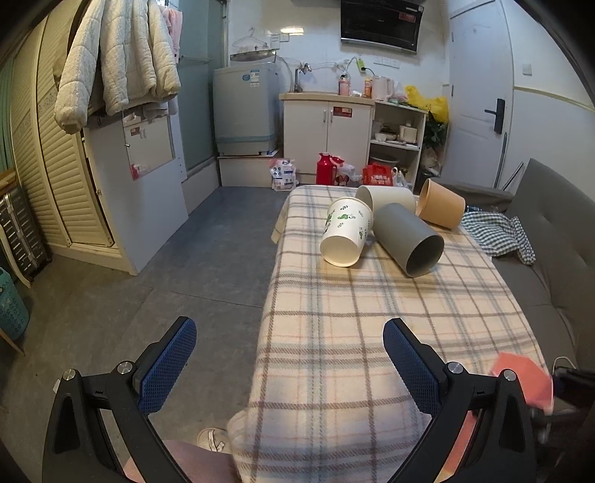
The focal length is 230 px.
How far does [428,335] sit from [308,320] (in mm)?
140

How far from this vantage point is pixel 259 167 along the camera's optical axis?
70.72 inches

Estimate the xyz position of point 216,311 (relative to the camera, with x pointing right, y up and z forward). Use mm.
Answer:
(-293, -230, 869)

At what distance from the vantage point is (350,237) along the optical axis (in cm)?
27.1

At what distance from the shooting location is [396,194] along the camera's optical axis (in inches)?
13.95

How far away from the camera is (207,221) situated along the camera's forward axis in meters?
1.443

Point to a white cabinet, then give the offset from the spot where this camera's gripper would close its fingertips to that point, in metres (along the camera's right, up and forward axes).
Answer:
(138, 178), offset (-0.761, 0.415, 0.796)

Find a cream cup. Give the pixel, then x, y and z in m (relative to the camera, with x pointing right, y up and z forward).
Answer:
(387,197), at (0.163, 0.095, 0.349)

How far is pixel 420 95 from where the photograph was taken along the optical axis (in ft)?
4.789

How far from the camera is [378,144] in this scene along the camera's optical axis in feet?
5.722

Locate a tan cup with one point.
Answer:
(443,204)

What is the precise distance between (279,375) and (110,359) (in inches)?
34.58

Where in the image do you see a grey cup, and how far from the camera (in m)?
[409, 243], 0.259 m

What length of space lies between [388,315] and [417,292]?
66 millimetres

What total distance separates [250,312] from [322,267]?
642mm

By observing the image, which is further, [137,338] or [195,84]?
[195,84]

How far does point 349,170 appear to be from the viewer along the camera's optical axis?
1592 millimetres

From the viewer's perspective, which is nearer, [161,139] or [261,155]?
[161,139]

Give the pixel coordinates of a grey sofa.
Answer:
(550, 260)

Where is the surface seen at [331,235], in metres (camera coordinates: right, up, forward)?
(0.052, 0.023, 0.277)

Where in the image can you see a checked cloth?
[498, 234]

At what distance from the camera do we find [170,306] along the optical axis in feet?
2.862
